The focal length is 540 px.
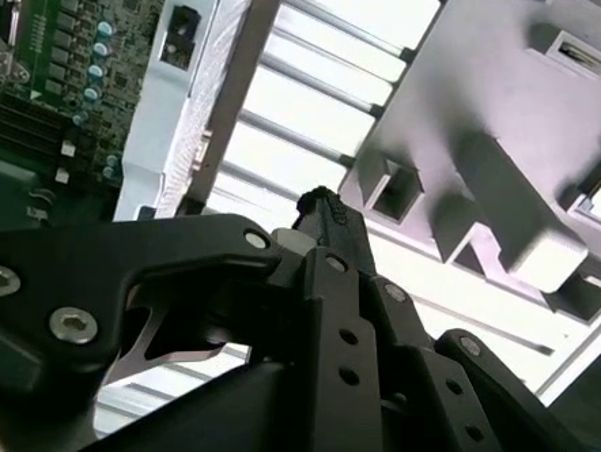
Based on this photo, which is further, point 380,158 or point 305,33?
point 380,158

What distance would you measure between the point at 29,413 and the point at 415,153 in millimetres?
330

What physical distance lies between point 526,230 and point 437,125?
0.424 ft

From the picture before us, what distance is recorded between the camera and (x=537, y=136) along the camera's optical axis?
1.191ft

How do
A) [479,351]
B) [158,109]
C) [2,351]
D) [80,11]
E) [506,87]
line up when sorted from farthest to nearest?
[506,87]
[80,11]
[158,109]
[479,351]
[2,351]

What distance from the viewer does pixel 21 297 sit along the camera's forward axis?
74mm

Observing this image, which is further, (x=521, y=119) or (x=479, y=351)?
(x=521, y=119)

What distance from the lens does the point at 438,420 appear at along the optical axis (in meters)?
0.09

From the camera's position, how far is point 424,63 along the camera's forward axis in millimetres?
344

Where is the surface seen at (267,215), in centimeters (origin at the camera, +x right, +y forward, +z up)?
(-2.5, 40.3, 0.7)

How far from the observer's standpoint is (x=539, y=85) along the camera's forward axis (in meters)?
0.35

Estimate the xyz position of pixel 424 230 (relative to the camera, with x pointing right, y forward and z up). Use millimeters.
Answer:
(92, 401, -4)

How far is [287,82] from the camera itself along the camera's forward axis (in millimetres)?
356

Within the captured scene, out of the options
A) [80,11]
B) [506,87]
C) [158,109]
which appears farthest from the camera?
[506,87]

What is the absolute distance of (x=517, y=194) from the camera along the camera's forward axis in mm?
286

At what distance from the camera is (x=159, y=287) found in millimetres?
96

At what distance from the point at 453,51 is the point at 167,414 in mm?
320

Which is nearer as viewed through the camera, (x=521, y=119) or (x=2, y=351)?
(x=2, y=351)

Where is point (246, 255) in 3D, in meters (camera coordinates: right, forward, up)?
(-0.011, 0.109, -0.006)

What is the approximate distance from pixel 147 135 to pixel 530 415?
154 mm

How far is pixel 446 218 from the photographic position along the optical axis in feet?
1.27

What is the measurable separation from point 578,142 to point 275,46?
21.0 cm
